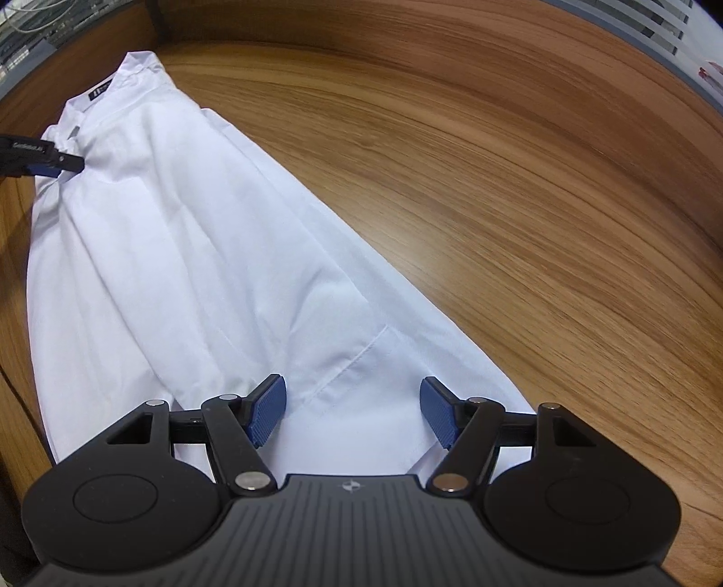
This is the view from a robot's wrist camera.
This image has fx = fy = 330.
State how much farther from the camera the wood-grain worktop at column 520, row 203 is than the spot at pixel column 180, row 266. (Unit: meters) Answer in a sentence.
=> How much farther the wood-grain worktop at column 520, row 203 is than the spot at pixel column 180, row 266 from the camera: 0.043 m.
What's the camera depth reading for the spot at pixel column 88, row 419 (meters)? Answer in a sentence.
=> The depth of the spot at pixel column 88, row 419 is 0.146 m.
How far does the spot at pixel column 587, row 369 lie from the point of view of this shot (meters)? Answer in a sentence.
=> Along the camera's viewing axis, the spot at pixel column 587, row 369 is 0.162 m out.
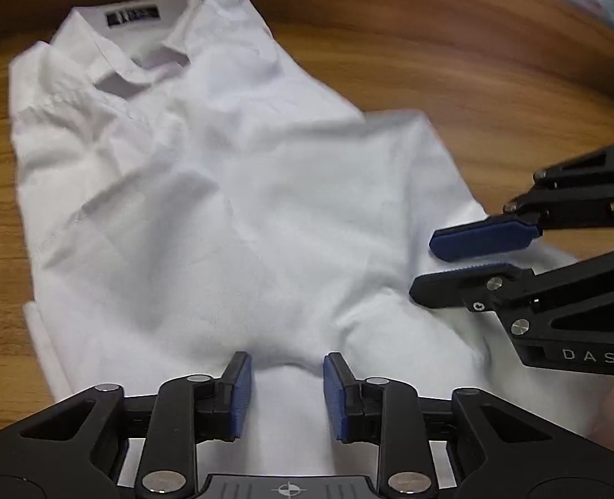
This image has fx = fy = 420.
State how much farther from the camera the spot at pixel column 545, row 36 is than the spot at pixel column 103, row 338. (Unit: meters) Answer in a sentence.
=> How much farther the spot at pixel column 545, row 36 is than the spot at pixel column 103, row 338 from the camera: 0.317 m.
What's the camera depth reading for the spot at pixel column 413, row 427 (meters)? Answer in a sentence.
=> The depth of the spot at pixel column 413, row 427 is 0.076 m.
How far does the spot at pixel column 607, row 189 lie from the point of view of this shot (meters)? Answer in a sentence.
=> Along the camera's viewing axis, the spot at pixel column 607, row 189 is 0.148 m out.
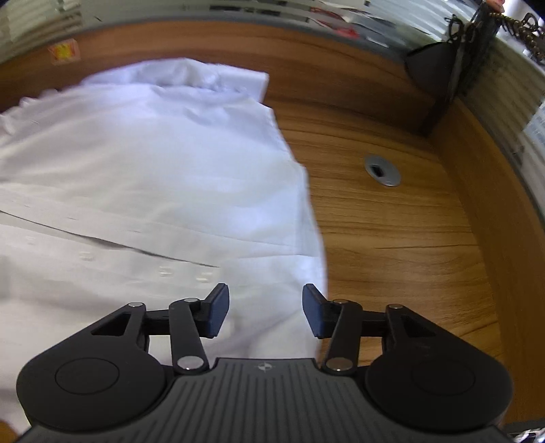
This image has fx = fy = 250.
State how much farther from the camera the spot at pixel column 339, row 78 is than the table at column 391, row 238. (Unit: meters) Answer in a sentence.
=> How much farther the spot at pixel column 339, row 78 is than the table at column 391, row 238 from the camera: 0.092 m.
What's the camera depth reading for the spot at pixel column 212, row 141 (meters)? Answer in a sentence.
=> The depth of the spot at pixel column 212, row 141 is 0.303 m.
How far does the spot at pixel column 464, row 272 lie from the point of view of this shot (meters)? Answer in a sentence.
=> Along the camera's viewing axis, the spot at pixel column 464, row 272 is 0.277 m out.
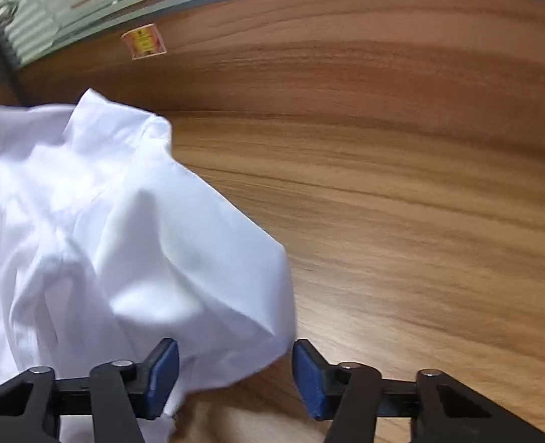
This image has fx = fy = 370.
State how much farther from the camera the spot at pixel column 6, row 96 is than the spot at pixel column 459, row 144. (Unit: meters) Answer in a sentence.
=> How much farther the spot at pixel column 6, row 96 is than the spot at pixel column 459, row 144 from the camera: 0.332 m.
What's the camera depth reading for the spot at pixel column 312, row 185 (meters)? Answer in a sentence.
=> The depth of the spot at pixel column 312, row 185 is 0.302 m.
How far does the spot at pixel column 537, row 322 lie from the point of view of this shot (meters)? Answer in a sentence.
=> Along the camera's viewing axis, the spot at pixel column 537, row 322 is 0.172 m out.
